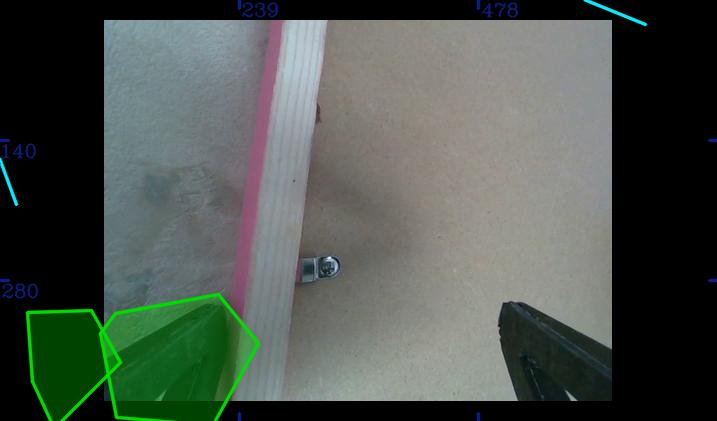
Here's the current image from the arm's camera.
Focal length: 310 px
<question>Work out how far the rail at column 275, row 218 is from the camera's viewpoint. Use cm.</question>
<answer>9.3 cm</answer>
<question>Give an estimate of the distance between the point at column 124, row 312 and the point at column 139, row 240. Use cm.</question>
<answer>2.0 cm</answer>
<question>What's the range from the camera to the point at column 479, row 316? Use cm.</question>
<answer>16.5 cm</answer>
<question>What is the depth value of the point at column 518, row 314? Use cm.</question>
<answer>8.3 cm</answer>
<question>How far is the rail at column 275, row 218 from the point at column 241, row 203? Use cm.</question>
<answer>1.7 cm</answer>
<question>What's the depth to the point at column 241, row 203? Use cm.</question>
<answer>10.2 cm</answer>
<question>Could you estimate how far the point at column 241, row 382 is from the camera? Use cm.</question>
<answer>8.7 cm</answer>
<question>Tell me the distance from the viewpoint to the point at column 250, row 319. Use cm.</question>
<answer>8.9 cm</answer>
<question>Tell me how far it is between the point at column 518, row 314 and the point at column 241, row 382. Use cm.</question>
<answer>7.9 cm</answer>
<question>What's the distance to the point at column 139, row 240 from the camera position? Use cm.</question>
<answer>8.6 cm</answer>
